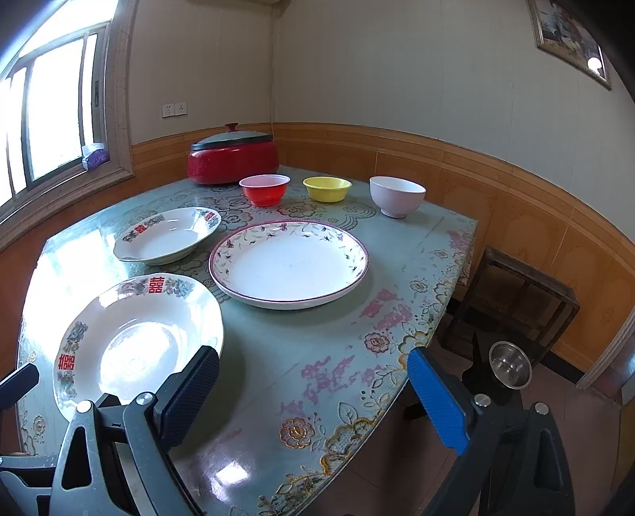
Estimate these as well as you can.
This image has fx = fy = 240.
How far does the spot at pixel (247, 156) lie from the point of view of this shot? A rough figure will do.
67cm
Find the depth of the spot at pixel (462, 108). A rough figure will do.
85cm
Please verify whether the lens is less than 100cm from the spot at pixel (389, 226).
yes
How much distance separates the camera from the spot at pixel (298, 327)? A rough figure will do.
26cm
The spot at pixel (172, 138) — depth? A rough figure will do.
115cm
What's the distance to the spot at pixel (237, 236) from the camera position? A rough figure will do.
36cm
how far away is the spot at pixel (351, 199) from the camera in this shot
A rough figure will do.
61cm
